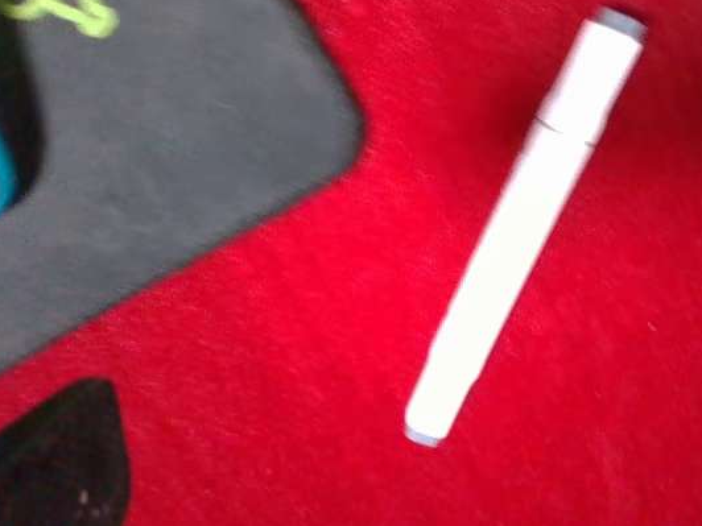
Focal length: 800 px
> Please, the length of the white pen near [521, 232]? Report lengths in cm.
15.2 cm.
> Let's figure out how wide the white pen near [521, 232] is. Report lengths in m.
0.019 m.
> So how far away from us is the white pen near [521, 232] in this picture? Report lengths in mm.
248 mm.
